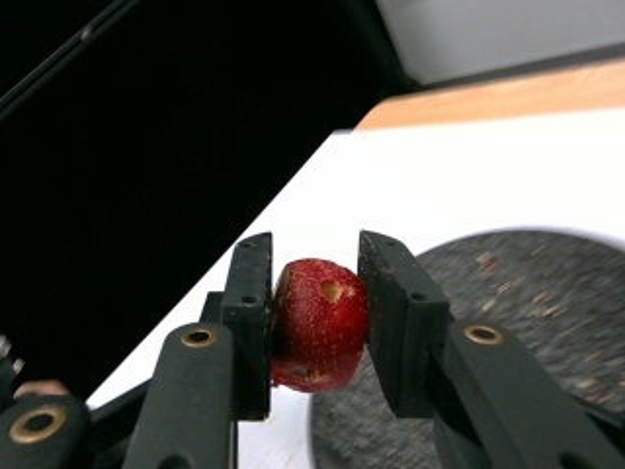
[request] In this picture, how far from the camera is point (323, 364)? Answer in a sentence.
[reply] In this image, the depth of point (323, 364) is roughly 9.1 cm.
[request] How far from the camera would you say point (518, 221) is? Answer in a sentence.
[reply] Point (518, 221) is at a depth of 31.3 cm.
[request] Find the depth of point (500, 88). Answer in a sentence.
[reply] Relative to the camera, point (500, 88) sits at a depth of 46.2 cm.
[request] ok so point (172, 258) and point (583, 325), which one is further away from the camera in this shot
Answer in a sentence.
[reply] Of the pair point (172, 258) and point (583, 325), the one farther out is point (172, 258).
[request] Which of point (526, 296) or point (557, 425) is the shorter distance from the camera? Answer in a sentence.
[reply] Between point (526, 296) and point (557, 425), the one closer to the camera is point (557, 425).
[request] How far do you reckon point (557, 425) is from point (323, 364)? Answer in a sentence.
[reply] distance from point (557, 425) to point (323, 364) is roughly 4.8 cm
